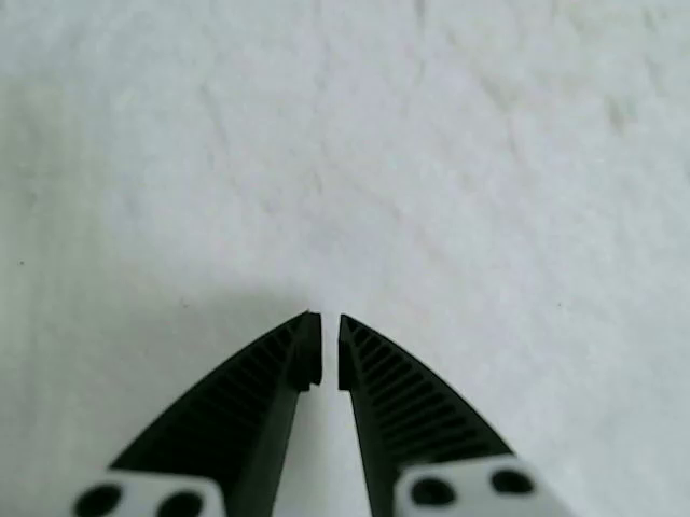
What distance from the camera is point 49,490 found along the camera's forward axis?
13.8cm

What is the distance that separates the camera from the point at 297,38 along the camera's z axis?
15.4 centimetres

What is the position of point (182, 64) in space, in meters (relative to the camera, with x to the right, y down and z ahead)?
(-0.051, -0.061, 0.154)

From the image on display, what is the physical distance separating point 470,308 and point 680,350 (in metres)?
0.06

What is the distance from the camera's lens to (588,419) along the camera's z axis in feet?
0.44

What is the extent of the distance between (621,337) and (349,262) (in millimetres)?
79

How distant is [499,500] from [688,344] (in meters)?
0.10

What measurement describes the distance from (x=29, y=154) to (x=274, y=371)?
11.0 centimetres

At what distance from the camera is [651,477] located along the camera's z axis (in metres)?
0.13

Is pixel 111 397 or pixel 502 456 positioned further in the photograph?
pixel 111 397

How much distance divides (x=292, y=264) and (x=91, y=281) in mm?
60

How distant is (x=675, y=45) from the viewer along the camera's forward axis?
148 mm

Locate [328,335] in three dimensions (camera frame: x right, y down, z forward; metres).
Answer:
(-0.005, 0.023, 0.141)

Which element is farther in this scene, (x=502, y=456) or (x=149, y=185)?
(x=149, y=185)

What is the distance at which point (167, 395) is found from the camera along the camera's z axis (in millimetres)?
141

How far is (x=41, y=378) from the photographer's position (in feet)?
0.47

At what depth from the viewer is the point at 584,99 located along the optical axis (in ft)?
0.48

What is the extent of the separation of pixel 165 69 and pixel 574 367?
0.15 metres

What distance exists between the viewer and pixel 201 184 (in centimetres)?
14.9

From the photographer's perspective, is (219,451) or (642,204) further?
(642,204)

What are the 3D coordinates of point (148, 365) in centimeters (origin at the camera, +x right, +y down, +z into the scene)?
(-5.7, 3.1, 14.2)
